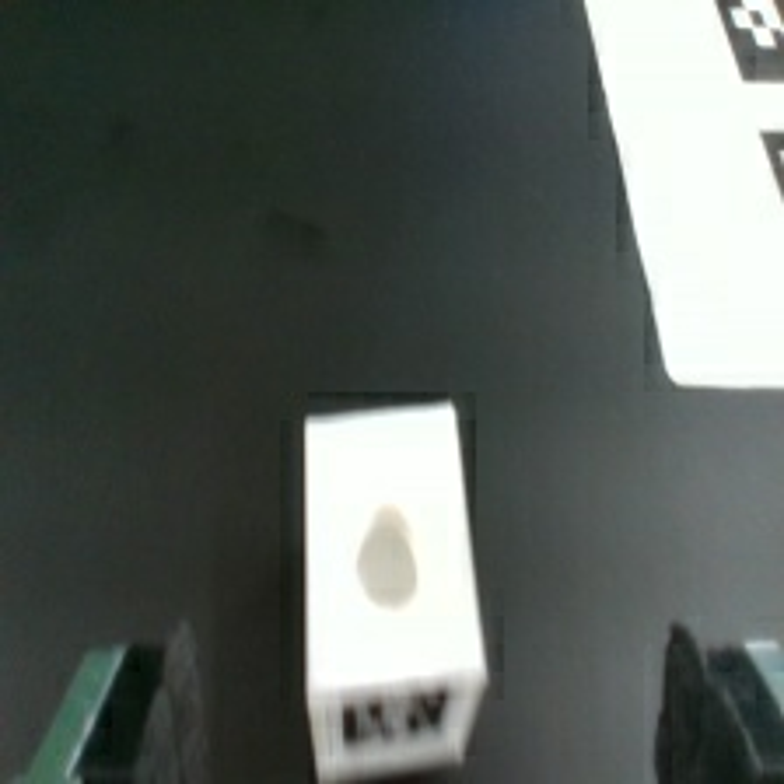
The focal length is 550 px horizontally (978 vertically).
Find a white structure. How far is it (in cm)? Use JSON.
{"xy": [397, 652], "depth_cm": 10.0}
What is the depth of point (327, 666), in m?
0.098
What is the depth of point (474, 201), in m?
0.177
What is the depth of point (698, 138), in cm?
19.1
